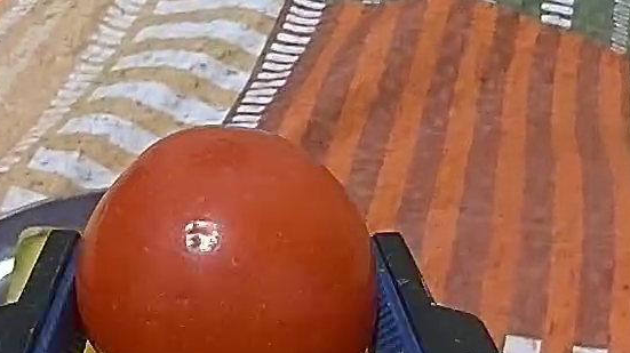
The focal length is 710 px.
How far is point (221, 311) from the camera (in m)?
0.086
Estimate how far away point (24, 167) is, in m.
0.303
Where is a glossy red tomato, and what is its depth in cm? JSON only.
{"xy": [224, 274], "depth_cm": 8.7}
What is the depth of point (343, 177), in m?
0.282
